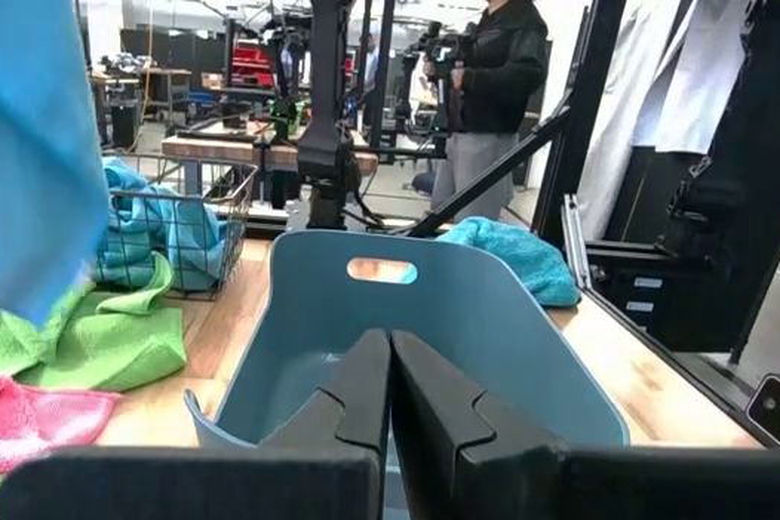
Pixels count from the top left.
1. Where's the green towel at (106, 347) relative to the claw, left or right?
left
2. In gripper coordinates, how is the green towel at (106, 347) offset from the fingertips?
left 224 mm / down 151 mm / forward 274 mm
